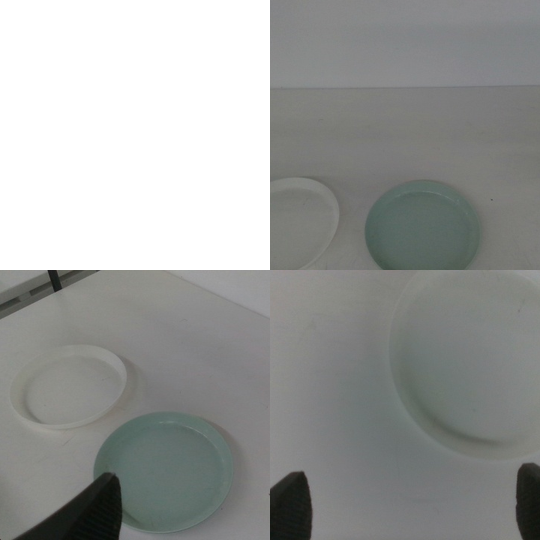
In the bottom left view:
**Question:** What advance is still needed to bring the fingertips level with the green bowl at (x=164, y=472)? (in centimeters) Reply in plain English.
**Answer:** Depth-wise, along the approach, the green bowl at (x=164, y=472) lies in front of the fingers by 30.2 cm.

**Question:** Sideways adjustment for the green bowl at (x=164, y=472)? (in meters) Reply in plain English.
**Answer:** To line the gripper up with the green bowl at (x=164, y=472), it needs to move 0.041 m left.

